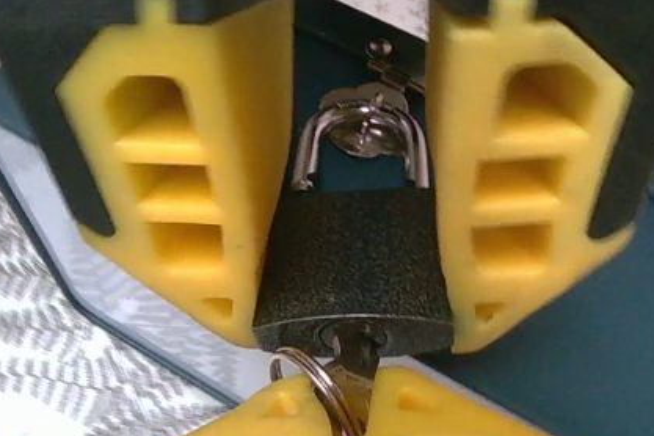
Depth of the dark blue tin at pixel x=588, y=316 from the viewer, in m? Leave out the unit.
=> 0.115
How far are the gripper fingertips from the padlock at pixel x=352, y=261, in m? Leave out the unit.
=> 0.022
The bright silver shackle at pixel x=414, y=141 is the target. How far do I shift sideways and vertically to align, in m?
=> 0.014 to the right, 0.024 up
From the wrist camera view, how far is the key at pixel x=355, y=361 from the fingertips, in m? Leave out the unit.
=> 0.007
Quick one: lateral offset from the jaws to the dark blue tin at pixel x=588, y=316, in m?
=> 0.046 to the right
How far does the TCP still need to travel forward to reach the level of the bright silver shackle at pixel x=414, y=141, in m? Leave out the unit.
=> 0.048
